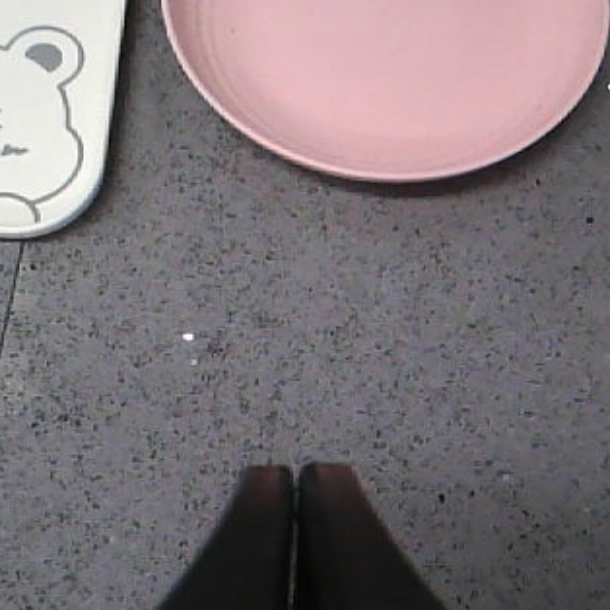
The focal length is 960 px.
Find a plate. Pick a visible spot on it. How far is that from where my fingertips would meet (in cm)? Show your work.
Where the fingertips would meet: at (298, 535), depth ~ 12.0 cm
Plate: at (397, 20), depth ~ 44.7 cm
Forward = object depth - fingertip depth = 44.7 - 12.0 = 32.7 cm
Right of the fingertips ~ 4.6 cm
Down from the fingertips ~ -15.8 cm
Distance = sqrt(forward**2 + right**2 + down**2) = sqrt(32.7**2 + 4.6**2 + (-15.8)**2) = 36.6 cm
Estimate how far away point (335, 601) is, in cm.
8.5
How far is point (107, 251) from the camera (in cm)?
40.1
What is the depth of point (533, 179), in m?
0.42
